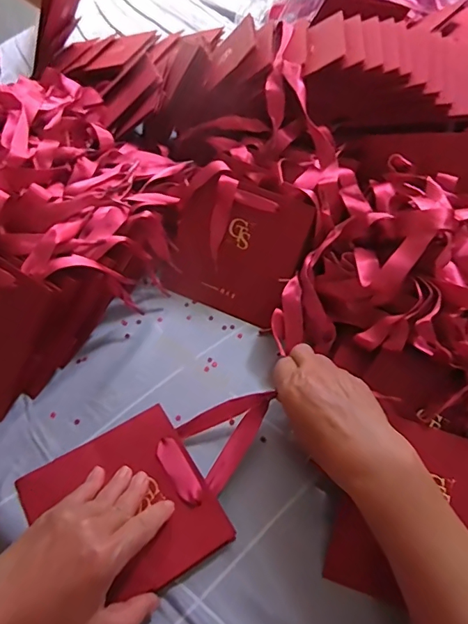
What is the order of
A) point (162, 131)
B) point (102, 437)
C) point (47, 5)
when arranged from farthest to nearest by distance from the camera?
point (47, 5)
point (162, 131)
point (102, 437)

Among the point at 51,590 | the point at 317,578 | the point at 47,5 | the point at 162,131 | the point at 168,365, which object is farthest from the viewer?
the point at 47,5

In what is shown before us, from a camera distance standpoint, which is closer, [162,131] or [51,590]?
[51,590]

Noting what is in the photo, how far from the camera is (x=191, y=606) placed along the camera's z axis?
0.35 meters

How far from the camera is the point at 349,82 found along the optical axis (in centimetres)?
49.6

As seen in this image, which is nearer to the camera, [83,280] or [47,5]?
[83,280]

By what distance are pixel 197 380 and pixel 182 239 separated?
0.519ft

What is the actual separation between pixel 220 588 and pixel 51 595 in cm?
13.2

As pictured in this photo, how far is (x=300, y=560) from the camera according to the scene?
0.38 m

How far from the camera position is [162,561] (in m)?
0.36

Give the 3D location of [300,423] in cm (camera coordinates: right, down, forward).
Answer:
(5.1, 8.5, 35.0)

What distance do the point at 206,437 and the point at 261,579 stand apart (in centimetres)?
12.3

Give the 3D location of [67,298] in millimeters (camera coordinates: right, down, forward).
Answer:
(-152, -12, 421)

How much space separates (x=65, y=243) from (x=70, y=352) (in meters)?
0.11

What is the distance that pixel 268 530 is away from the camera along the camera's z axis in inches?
15.20

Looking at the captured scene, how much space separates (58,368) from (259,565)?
262 millimetres

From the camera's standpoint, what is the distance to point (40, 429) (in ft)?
1.40

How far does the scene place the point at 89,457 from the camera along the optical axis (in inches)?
16.13

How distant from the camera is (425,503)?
0.991 ft

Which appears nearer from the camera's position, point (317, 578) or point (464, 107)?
point (317, 578)

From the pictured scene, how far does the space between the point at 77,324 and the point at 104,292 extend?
0.04m

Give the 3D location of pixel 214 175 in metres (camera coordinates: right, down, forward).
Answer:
(-0.021, -0.143, 0.483)

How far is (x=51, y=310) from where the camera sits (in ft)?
1.35
